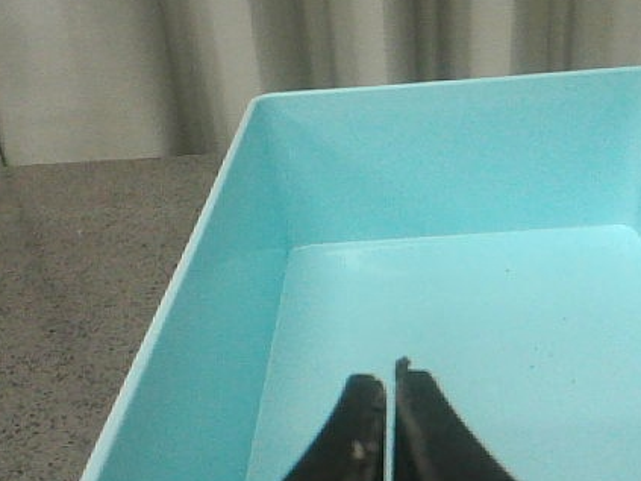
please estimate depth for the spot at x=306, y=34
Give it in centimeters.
Approximately 62.9cm
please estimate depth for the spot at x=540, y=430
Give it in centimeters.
Approximately 31.1cm
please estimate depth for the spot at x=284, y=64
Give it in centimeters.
Approximately 62.0cm
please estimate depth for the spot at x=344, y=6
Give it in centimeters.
Approximately 60.3cm
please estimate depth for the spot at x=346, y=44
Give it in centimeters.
Approximately 61.9cm
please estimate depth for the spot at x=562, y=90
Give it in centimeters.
Approximately 41.7cm
